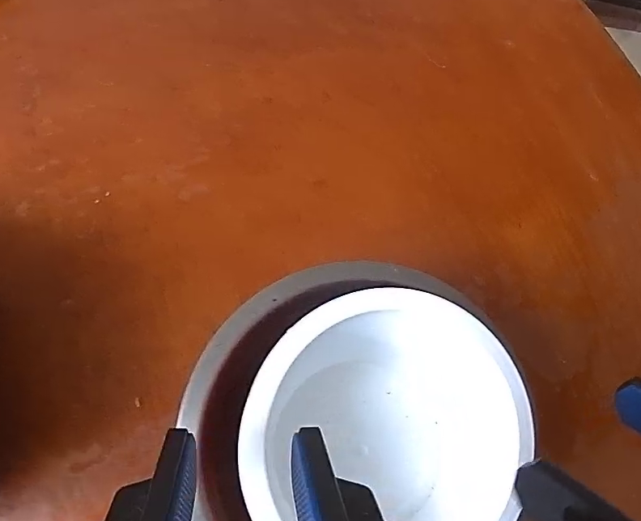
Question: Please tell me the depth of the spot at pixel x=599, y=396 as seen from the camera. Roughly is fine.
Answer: 25 cm

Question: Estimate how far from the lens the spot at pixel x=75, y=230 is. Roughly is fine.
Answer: 21 cm

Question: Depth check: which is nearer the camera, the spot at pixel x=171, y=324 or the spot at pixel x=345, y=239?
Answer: The spot at pixel x=171, y=324

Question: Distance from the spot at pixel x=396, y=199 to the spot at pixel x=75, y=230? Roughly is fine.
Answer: 16 cm

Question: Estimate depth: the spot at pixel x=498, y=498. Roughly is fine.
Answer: 14 cm

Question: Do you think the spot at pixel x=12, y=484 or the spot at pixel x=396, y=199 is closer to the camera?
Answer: The spot at pixel x=12, y=484

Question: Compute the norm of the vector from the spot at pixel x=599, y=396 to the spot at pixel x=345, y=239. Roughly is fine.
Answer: 18 cm

